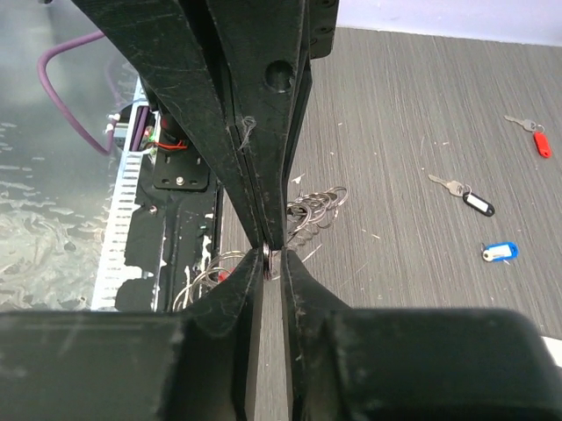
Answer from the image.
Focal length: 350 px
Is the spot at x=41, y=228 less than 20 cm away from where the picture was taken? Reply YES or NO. NO.
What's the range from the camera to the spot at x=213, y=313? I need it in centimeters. Around 7.8 cm.
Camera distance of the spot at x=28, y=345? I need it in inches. It's roughly 1.3 in from the lens.
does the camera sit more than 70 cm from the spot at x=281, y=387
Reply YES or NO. NO.
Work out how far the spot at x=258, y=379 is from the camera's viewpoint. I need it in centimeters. Close to 36.6 cm.
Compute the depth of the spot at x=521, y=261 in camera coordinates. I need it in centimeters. It's roughly 45.5 cm from the lens.
